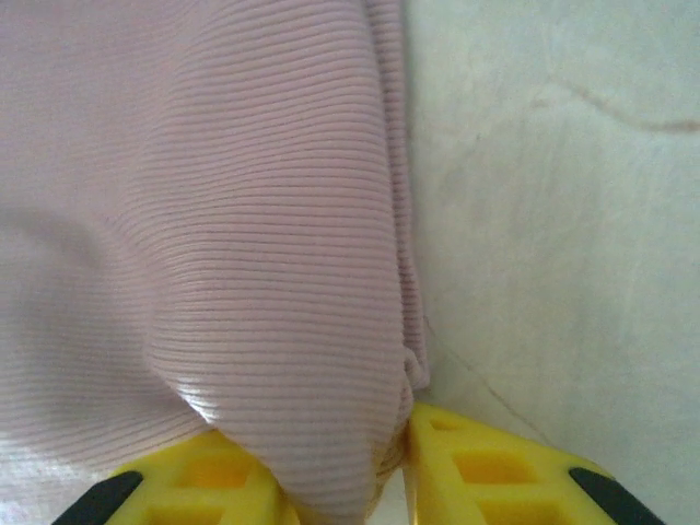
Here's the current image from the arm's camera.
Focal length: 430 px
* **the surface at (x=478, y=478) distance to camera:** 7 cm
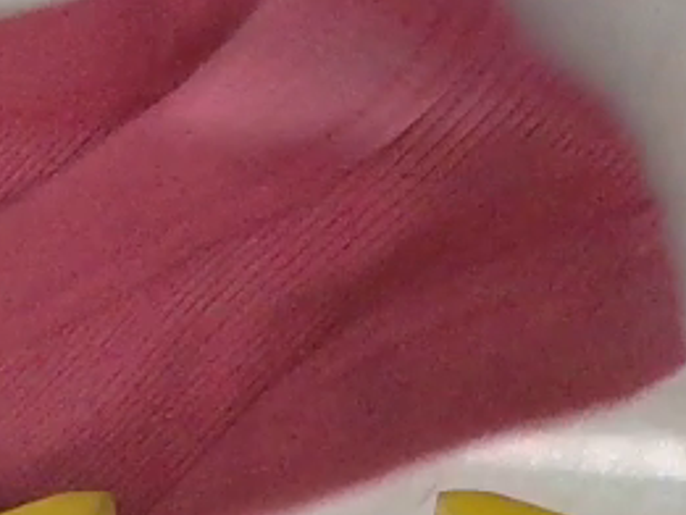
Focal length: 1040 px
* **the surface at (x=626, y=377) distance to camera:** 13 cm
